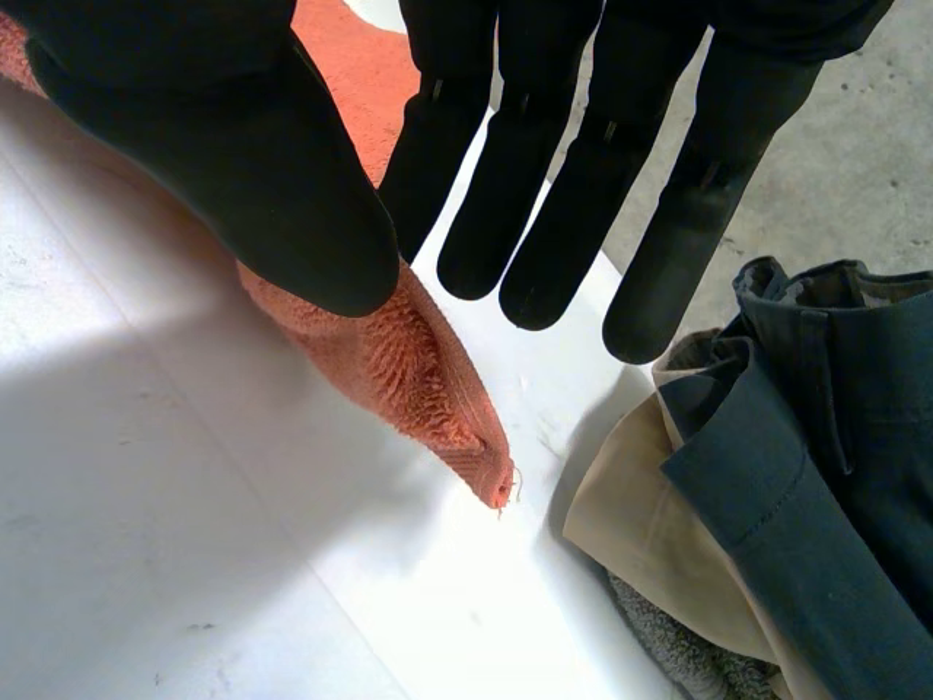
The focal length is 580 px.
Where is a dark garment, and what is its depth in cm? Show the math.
Location: (744, 470)
Edges: (740, 568), (840, 509)
Span in pixels = √((840 - 740)² + (568 - 509)²) = 116 px
Physical span ≈ 3.8 cm
Distance from the camera = focal length · physical span / span in pixels = 580 · 3.8 / 116 = 19.0 cm
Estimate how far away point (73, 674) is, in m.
0.11
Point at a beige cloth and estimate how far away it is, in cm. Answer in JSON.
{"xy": [630, 518], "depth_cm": 23.4}
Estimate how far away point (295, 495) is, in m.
0.17
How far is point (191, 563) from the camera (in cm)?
14.0
